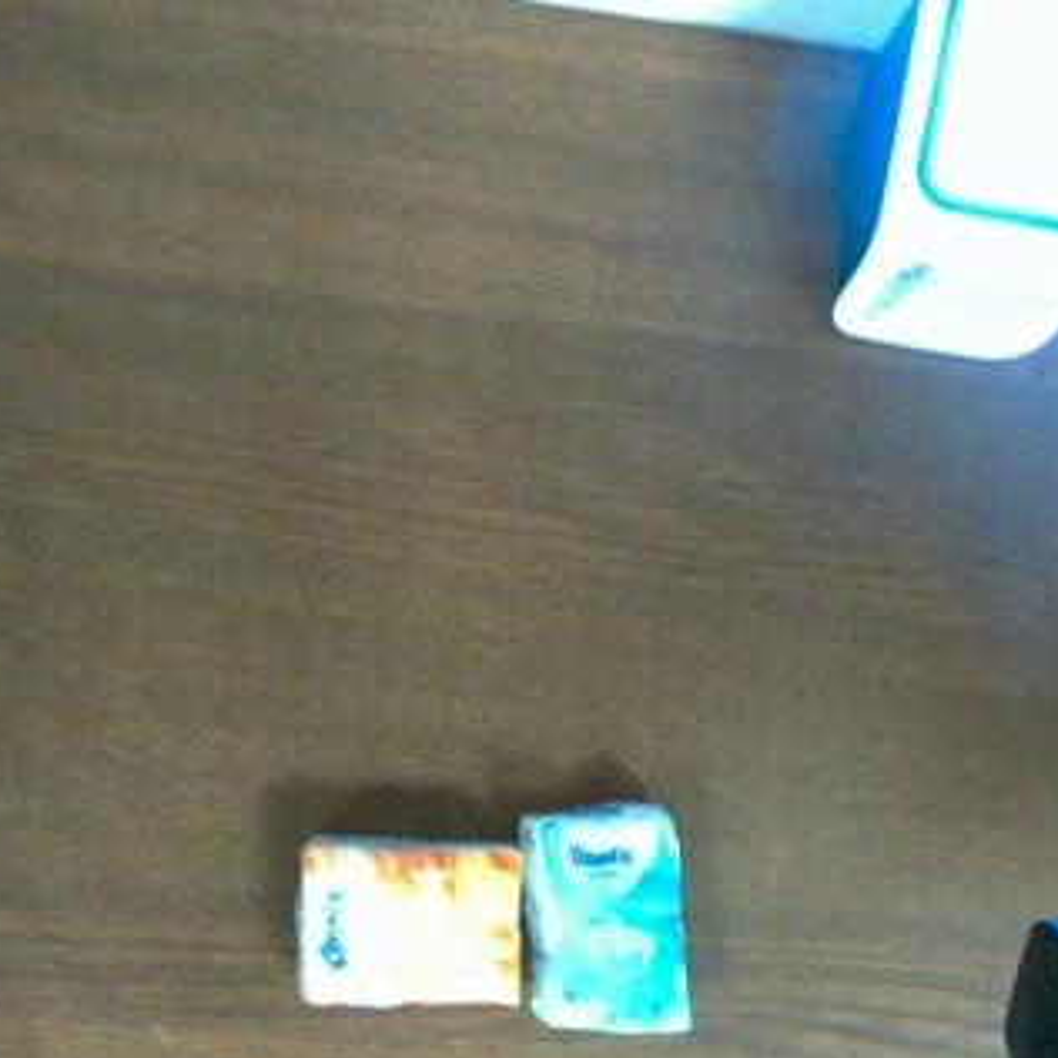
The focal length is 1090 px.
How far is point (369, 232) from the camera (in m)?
0.443
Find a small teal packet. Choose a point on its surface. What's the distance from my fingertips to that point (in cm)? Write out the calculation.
Where the fingertips would meet: at (477, 991), depth ≈ 9.5 cm
Small teal packet: at (604, 855), depth ≈ 37.0 cm
Ahead = object depth − fingertip depth = 37.0 − 9.5 = 27.5 cm
Right of the fingertips ≈ 4.0 cm
Down from the fingertips ≈ 5.1 cm
Distance = √(ahead² + right² + down²) = √(27.5² + 4.0² + 5.1²) = 28.3 cm
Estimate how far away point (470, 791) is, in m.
0.402
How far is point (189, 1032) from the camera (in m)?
0.376
